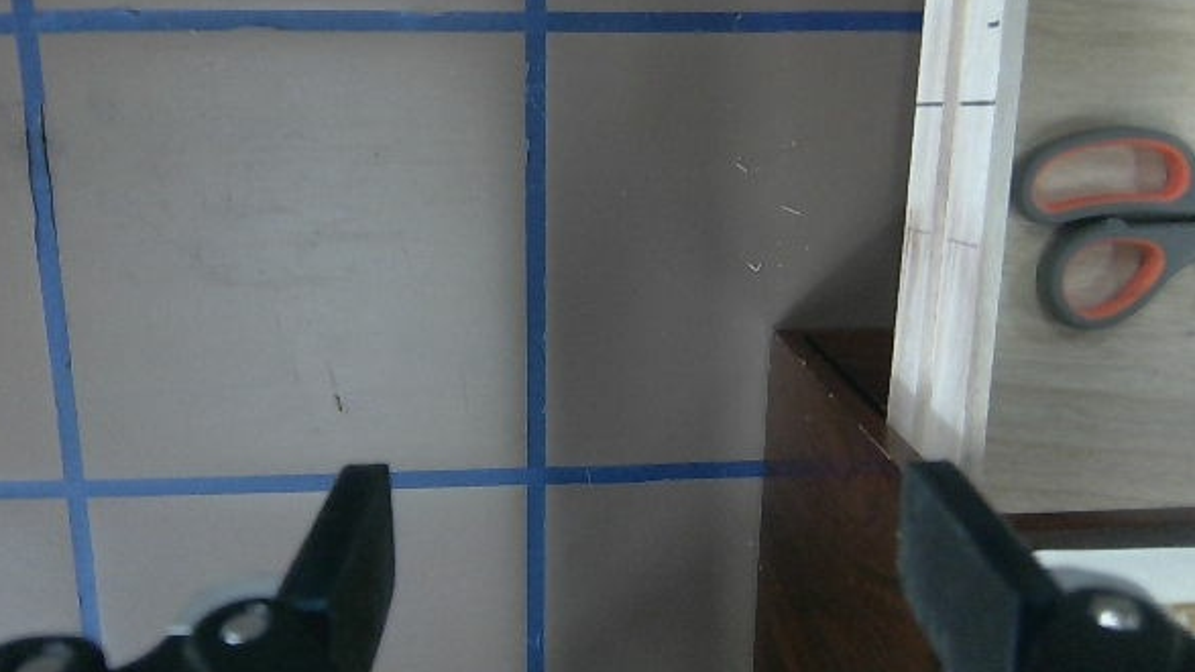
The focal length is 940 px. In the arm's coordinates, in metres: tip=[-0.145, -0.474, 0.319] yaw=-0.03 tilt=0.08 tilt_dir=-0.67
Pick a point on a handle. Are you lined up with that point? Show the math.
Handle: pixel (1104, 267)
Where the gripper would land: (555, 237)
Error right in the picture ≈ 0.215 m
Error up in the picture ≈ 0.003 m
Picture right, in the arm's axes = (cos(yaw), sin(yaw)) = (cos(-0.03), sin(-0.03)) = (1.000, -0.030)
Picture up, in the arm's axes = (-sin(yaw), cos(yaw)) = (0.030, 1.000)
Move = error right · picture right + error up · picture up = 0.215 · (1.000, -0.030) + 0.003 · (0.030, 1.000) = (0.215, -0.003) m
Goal = tip + move = (-0.145, -0.474) + (0.215, -0.003) = (0.070, -0.477) m
Distance to move = √(0.215² + (-0.003)²) = 0.215 m
Lined up (within 0.02 m)? 0.215 ≥ 0.02, so no
